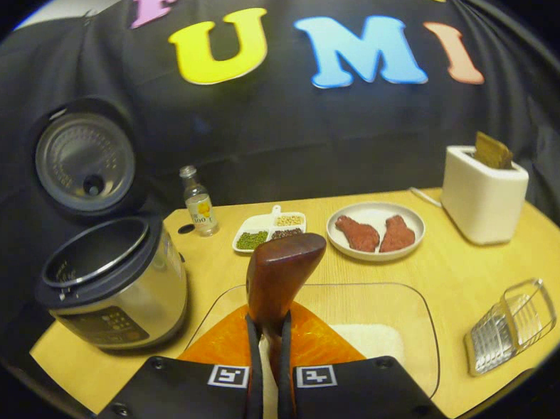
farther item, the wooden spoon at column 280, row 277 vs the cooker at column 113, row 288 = The cooker
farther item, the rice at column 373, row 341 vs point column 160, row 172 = Point column 160, row 172
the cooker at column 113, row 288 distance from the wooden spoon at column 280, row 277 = 21 cm
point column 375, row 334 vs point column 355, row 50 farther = Point column 355, row 50
